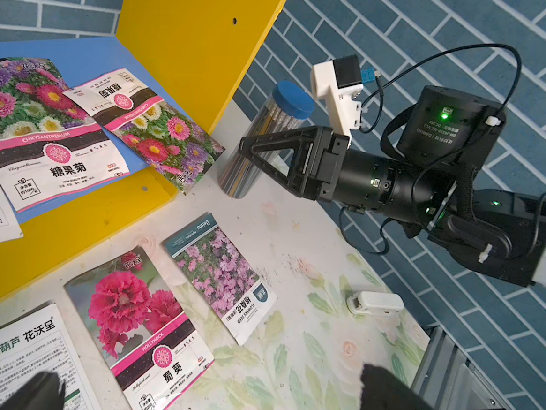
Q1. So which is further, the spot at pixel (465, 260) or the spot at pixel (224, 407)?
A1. spot at pixel (224, 407)

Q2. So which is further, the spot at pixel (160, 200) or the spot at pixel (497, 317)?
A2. spot at pixel (497, 317)

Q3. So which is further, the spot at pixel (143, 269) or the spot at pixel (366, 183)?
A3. spot at pixel (143, 269)

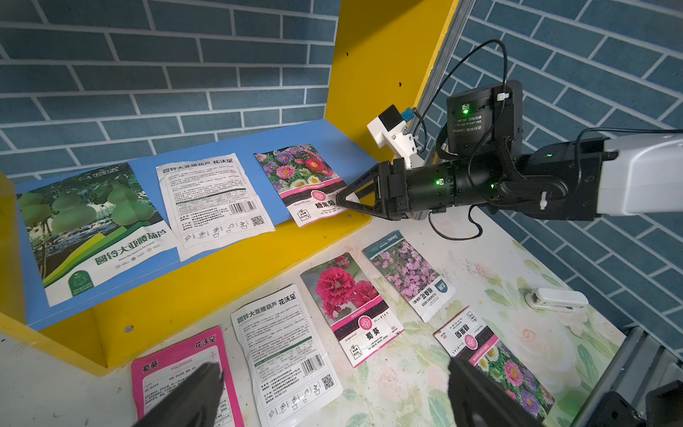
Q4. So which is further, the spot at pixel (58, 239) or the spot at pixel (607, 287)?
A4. spot at pixel (607, 287)

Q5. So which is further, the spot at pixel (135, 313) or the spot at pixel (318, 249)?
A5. spot at pixel (318, 249)

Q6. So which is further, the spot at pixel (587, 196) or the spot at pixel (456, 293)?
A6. spot at pixel (456, 293)

